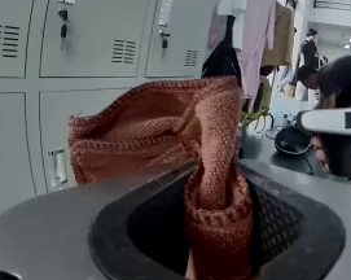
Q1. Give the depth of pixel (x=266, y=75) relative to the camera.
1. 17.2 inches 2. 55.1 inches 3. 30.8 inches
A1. 2

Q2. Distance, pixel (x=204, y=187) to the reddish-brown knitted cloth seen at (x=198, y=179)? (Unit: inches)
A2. 0.2 inches

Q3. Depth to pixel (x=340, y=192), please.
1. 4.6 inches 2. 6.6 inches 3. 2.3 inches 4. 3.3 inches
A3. 3

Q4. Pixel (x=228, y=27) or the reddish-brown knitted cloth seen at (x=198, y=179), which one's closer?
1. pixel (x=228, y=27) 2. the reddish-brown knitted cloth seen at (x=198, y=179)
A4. 2

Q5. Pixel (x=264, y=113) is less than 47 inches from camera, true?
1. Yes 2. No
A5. 2

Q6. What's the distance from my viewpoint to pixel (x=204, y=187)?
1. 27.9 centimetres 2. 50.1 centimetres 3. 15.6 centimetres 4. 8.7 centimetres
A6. 4

